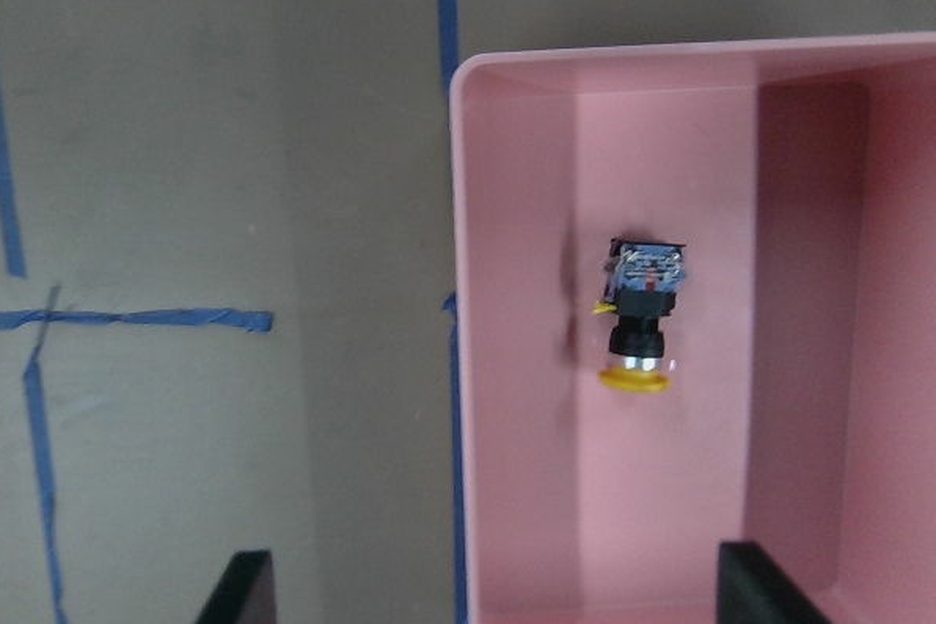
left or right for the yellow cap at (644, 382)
Right.
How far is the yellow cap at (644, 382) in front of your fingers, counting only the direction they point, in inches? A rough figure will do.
8 inches.
